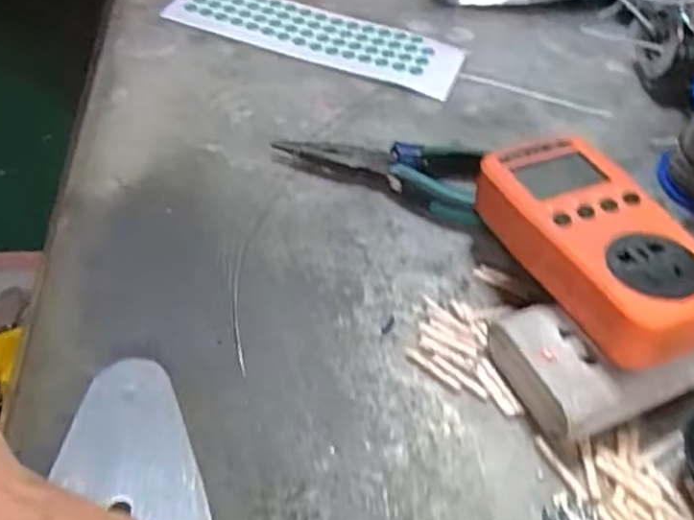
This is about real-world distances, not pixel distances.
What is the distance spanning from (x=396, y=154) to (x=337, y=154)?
3.5cm

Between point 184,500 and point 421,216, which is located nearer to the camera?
point 184,500

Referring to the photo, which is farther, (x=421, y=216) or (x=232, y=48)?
(x=232, y=48)

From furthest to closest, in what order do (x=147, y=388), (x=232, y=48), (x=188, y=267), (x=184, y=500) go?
(x=232, y=48) → (x=188, y=267) → (x=147, y=388) → (x=184, y=500)

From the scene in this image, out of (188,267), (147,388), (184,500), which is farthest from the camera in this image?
(188,267)

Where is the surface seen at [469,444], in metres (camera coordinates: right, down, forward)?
(0.054, 0.081, 0.323)

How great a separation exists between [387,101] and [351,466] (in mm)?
258

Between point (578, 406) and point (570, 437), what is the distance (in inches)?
0.67

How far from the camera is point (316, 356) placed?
347mm

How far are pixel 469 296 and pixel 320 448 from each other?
0.372 ft

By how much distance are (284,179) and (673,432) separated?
24.2cm

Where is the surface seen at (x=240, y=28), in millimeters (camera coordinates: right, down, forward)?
(-79, -172, 521)

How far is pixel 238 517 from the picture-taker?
0.295m

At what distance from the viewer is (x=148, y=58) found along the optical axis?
1.608 ft

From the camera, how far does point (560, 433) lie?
1.025 ft

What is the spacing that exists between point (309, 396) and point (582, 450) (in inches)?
4.83

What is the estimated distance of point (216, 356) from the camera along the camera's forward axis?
342 mm

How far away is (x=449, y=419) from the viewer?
1.083 ft

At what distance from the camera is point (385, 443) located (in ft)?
1.047

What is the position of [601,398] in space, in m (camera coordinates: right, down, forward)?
(0.107, 0.058, 0.305)

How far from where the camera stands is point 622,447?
0.320 metres

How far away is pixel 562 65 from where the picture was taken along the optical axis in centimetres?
52.0
